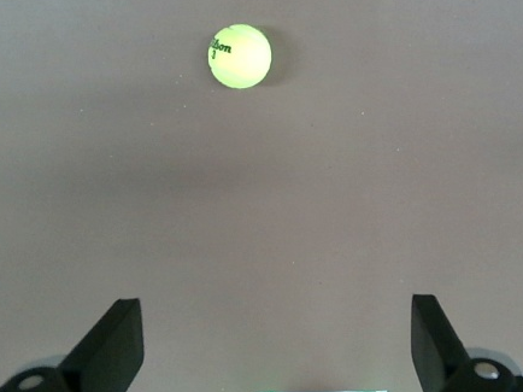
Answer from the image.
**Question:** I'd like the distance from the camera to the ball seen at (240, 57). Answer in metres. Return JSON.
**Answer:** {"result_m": 0.481}

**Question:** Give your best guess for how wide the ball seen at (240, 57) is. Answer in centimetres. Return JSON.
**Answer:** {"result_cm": 6.7}

